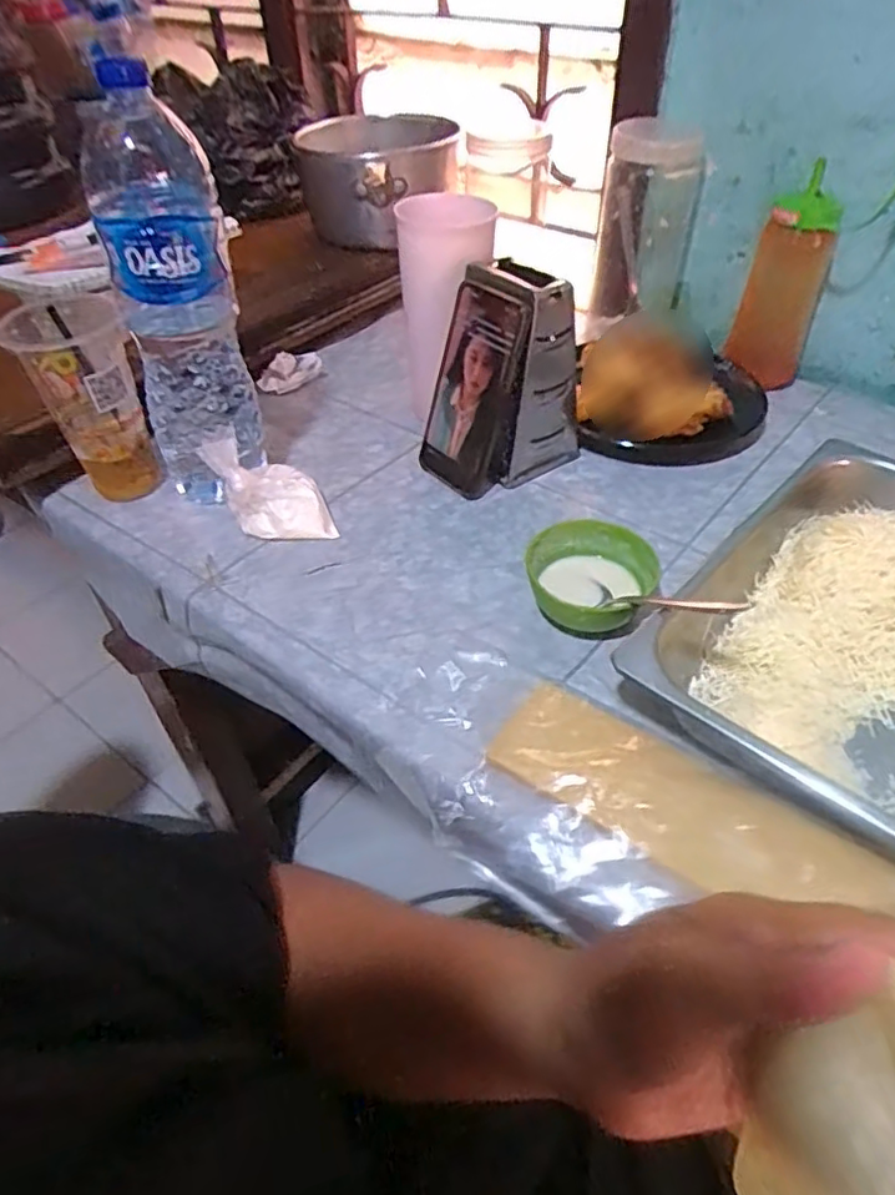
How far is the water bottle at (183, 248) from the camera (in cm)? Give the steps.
Endpoints: (94, 56), (223, 500)
Actual size ≈ 35.8 cm
Apparent size = √((223 − 94)² + (500 − 56)²) = 462 px
Focal length ≈ 720 px
Distance = focal length × actual size / apparent size = 720 × 35.8 / 462 = 55.8 cm
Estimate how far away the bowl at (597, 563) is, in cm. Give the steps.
Endpoints: (525, 571), (661, 571)
Actual size ≈ 10.0 cm
Apparent size = 661 − 525 = 136 px
Distance = focal length × actual size / apparent size = 720 × 10.0 / 136 = 52.9 cm
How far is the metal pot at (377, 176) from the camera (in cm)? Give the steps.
Endpoints: (298, 175), (456, 175)
Actual size ≈ 18.8 cm
Apparent size = 456 − 298 = 158 px
Distance = focal length × actual size / apparent size = 720 × 18.8 / 158 = 85.7 cm
